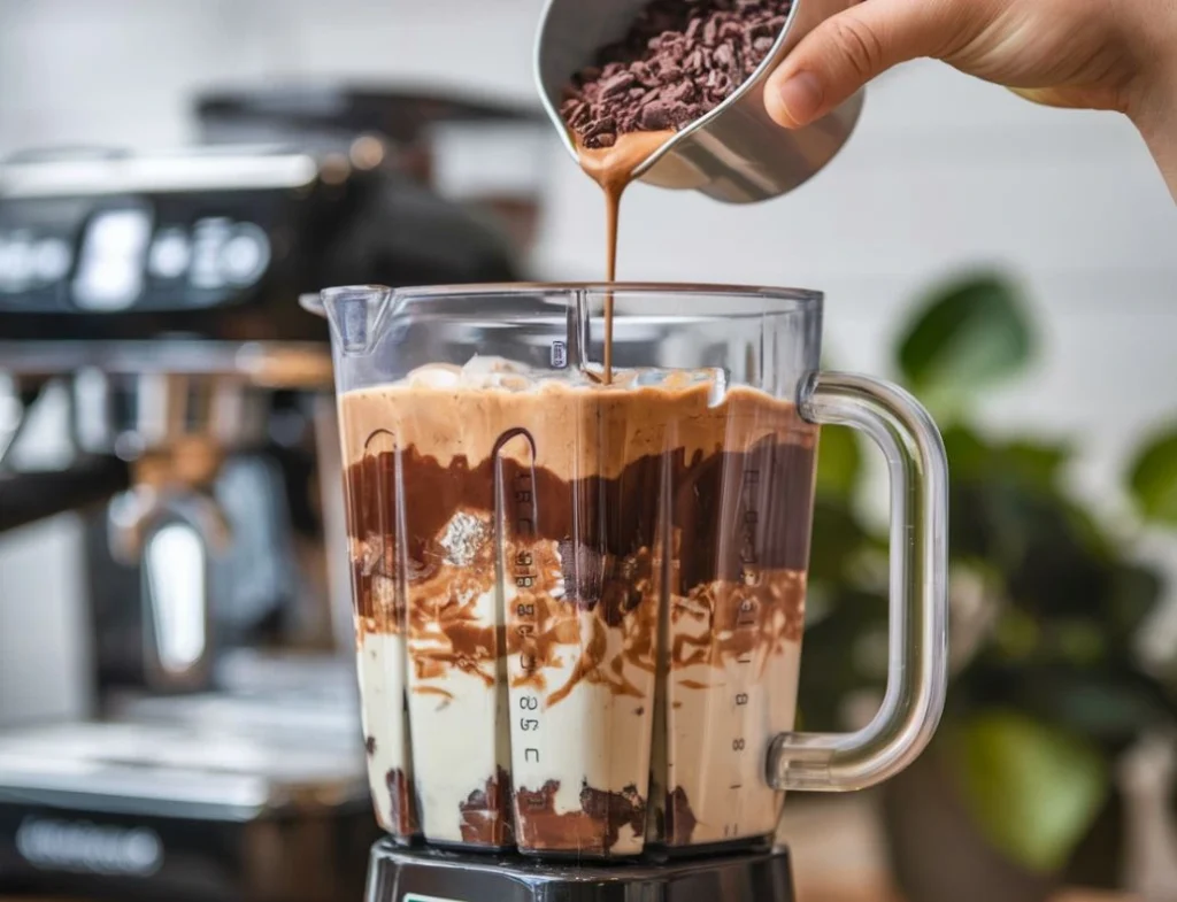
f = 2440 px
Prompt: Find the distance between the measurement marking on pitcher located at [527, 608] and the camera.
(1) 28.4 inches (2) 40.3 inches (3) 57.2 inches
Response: 1

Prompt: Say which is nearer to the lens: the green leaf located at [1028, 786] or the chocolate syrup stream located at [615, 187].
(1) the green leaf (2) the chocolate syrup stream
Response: 2

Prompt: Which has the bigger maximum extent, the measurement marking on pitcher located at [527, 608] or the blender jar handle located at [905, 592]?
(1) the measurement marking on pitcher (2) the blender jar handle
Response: 2

